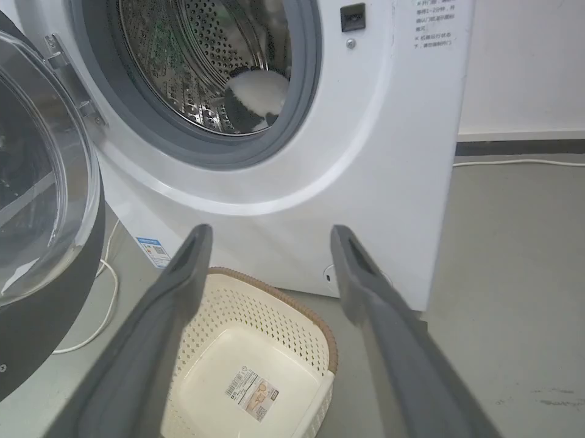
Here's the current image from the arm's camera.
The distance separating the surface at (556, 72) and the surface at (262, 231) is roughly 75 cm.
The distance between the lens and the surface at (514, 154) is 83 cm.
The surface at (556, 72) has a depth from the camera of 69 cm.
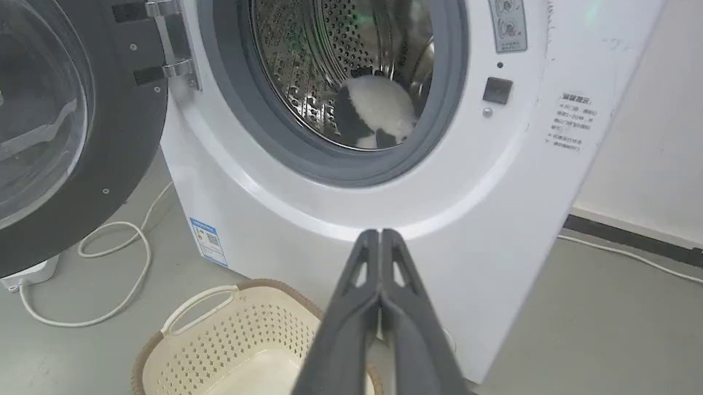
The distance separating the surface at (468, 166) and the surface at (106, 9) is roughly 43 cm.
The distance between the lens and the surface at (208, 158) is 58 cm.
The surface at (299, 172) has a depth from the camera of 52 cm.
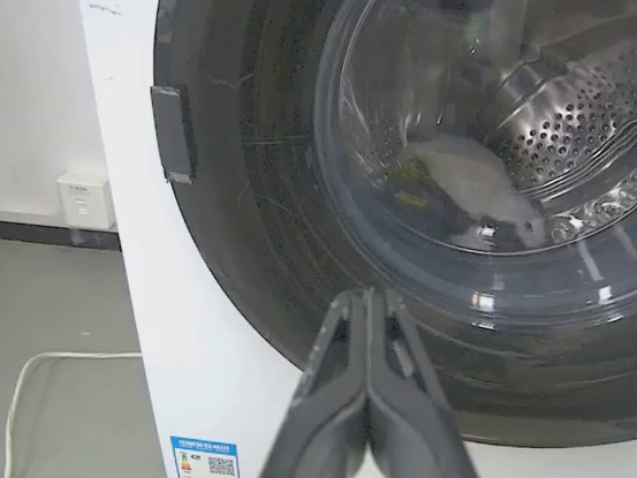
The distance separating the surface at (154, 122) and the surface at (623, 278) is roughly 35 cm.
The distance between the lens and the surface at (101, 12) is 38 cm.
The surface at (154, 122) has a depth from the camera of 37 cm.
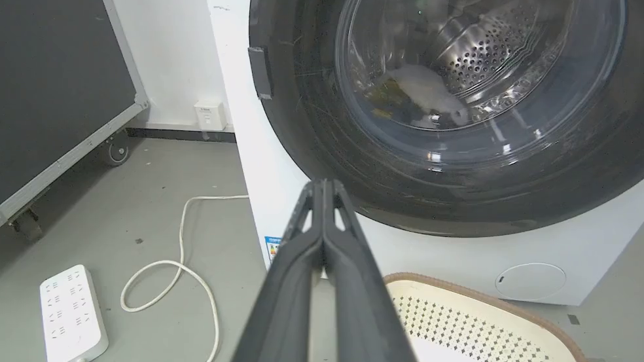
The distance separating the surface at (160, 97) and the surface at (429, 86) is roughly 103 cm.
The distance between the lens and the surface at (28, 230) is 83 cm.
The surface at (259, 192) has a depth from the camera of 55 cm.
